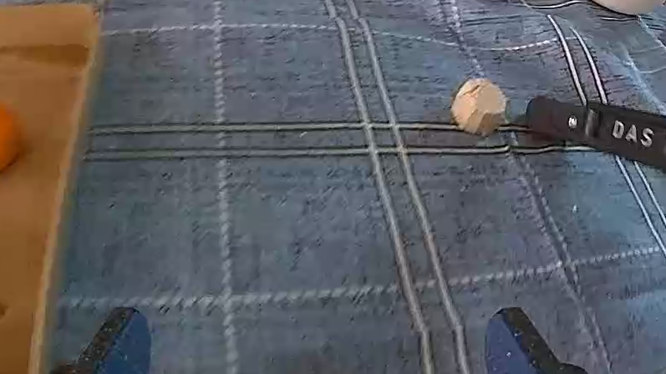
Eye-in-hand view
camera depth of the round beige rough-skinned fruit located at 480,104: 26 cm
the round beige rough-skinned fruit located at 480,104_width: 3 cm
